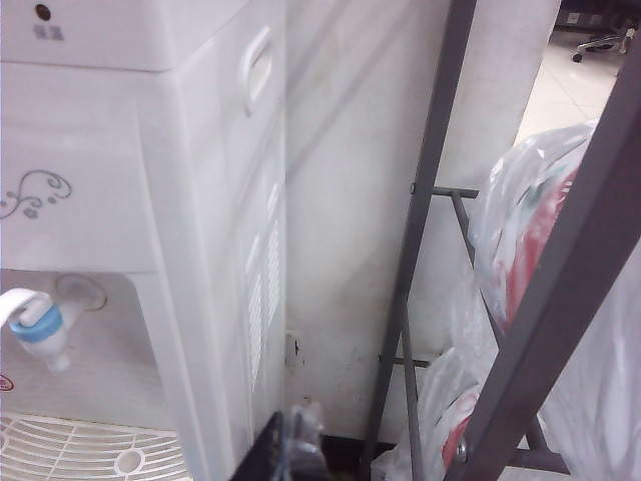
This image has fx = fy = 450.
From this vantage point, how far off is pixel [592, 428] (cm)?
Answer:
About 20.3 centimetres from the camera.
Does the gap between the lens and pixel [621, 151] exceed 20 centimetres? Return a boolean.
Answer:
false
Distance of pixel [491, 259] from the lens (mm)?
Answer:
366 millimetres or so.
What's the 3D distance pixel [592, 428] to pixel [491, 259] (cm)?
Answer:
About 17.7 centimetres.
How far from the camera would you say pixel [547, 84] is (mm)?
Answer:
The depth is 2857 millimetres.
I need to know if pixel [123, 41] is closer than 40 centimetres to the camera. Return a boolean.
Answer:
true
